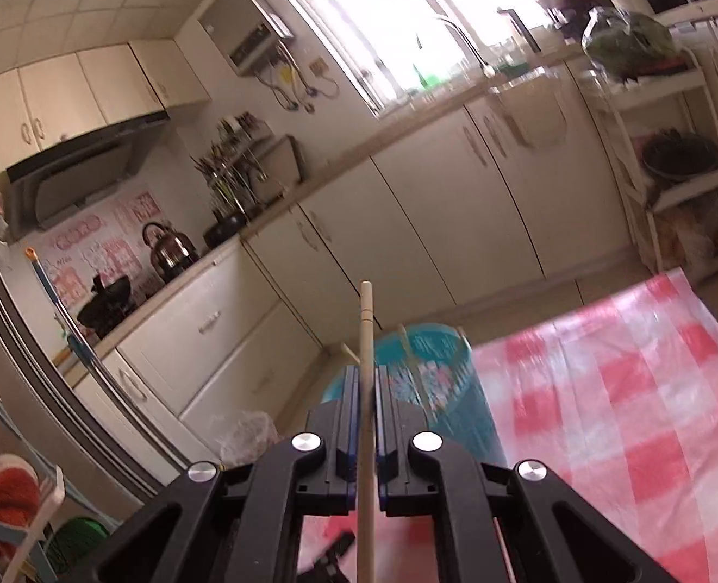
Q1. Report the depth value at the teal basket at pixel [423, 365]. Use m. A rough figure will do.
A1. That's 0.30 meters.

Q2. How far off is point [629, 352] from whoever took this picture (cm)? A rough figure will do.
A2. Its depth is about 28 centimeters.

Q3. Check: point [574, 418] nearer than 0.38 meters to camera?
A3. yes

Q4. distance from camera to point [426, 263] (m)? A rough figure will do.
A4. About 1.26 meters.

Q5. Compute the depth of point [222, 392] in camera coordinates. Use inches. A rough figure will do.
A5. It's roughly 47 inches from the lens.

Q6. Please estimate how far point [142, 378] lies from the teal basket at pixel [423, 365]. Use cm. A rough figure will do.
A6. About 108 centimeters apart.

